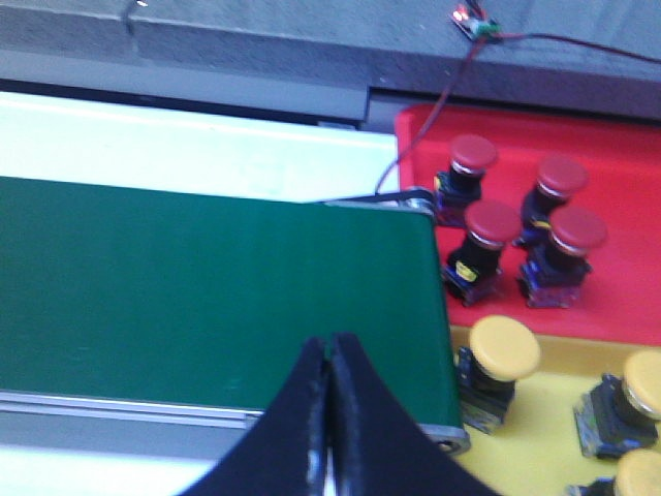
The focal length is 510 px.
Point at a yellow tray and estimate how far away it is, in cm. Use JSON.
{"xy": [531, 457], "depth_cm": 31.5}
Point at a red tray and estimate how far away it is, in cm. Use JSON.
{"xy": [618, 309], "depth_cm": 39.7}
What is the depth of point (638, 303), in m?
0.40
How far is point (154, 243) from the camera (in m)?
0.32
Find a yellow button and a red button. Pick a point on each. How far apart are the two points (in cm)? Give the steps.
Yellow button: pixel (503, 345), depth ≈ 27.8 cm
Red button: pixel (492, 219), depth ≈ 34.2 cm
Gap across the image ≈ 7.2 cm
Depth gap = 34.2 - 27.8 = 6.4 cm
Distance = sqrt(gap across the image^2 + depth gap^2) = sqrt(7.2^2 + 6.4^2) = 9.6 cm
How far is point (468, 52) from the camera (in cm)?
46.2
